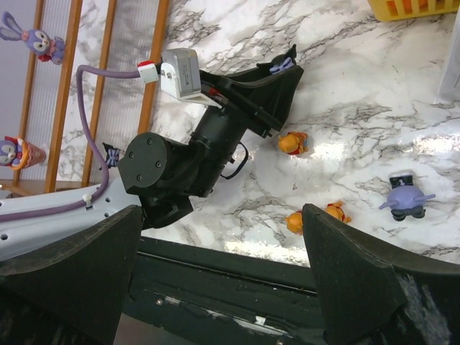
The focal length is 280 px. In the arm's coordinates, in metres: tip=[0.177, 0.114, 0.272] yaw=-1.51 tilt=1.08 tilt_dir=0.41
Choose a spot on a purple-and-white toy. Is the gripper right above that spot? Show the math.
Purple-and-white toy: pixel (406, 200)
Spot straight below the gripper: (334, 205)
Error right in the image ~ 0.082 m
Error up in the image ~ 0.005 m
Image right, in the arm's axes = (cos(yaw), sin(yaw)) = (cos(-1.51), sin(-1.51)) = (0.061, -0.998)
Image up, in the arm's axes = (-sin(yaw), cos(yaw)) = (0.998, 0.061)
Move = error right * image right + error up * image up = 0.082 * (0.061, -0.998) + 0.005 * (0.998, 0.061) = (0.010, -0.082) m
Goal = tip + move = (0.177, 0.114) + (0.010, -0.082) = (0.187, 0.032) m
Length of the move = sqrt(0.010**2 + (-0.082)**2) = 0.083 m
Lined up (within 0.02 m)? 0.083 >= 0.02, so no
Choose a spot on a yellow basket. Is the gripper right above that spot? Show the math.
Yellow basket: pixel (382, 12)
Spot straight below the gripper: (334, 205)
Error right in the image ~ 0.073 m
Error up in the image ~ 0.217 m
Image right, in the arm's axes = (cos(yaw), sin(yaw)) = (cos(-1.51), sin(-1.51)) = (0.061, -0.998)
Image up, in the arm's axes = (-sin(yaw), cos(yaw)) = (0.998, 0.061)
Move = error right * image right + error up * image up = 0.073 * (0.061, -0.998) + 0.217 * (0.998, 0.061) = (0.221, -0.060) m
Goal = tip + move = (0.177, 0.114) + (0.221, -0.060) = (0.398, 0.054) m
Length of the move = sqrt(0.221**2 + (-0.060)**2) = 0.229 m
Lined up (within 0.02 m)? 0.229 >= 0.02, so no
